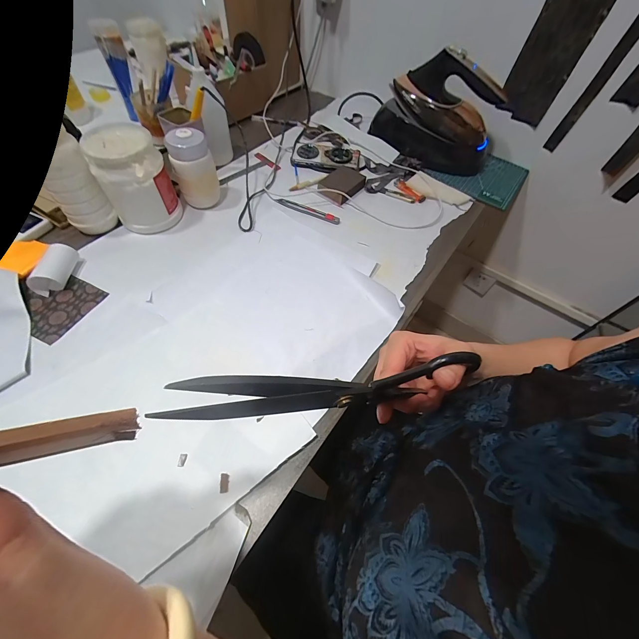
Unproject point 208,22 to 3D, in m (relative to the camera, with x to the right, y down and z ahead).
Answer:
(-0.327, -0.873, 0.842)

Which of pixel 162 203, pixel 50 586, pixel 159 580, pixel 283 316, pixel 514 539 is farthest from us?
pixel 162 203

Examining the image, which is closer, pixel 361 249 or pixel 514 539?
pixel 514 539

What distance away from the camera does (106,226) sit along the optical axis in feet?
1.826

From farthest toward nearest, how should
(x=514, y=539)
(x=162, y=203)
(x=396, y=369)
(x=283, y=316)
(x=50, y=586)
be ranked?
(x=162, y=203) → (x=283, y=316) → (x=396, y=369) → (x=514, y=539) → (x=50, y=586)

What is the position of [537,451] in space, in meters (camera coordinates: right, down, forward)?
(0.125, 0.076, 0.164)

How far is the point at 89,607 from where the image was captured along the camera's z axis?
12.5 centimetres

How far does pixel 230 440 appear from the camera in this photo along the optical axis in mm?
363

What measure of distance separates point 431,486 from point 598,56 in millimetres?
826

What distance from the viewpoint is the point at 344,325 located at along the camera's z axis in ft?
1.531

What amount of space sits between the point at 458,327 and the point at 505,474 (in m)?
1.381

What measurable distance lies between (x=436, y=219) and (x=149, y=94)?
2.534 feet

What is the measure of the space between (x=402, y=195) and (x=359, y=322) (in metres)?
0.400

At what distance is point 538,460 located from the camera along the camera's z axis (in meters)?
0.161

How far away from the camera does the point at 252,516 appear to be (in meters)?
0.324

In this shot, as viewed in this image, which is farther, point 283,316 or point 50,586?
point 283,316

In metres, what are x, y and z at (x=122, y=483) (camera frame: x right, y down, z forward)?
(-0.232, 0.193, 0.337)

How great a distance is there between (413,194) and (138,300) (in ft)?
2.053

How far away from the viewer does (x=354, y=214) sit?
2.097 feet

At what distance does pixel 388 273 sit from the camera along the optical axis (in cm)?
54.1

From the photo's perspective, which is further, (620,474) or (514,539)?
(514,539)

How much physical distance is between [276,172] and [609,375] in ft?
2.421

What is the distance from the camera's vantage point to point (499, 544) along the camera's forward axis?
16.0 cm
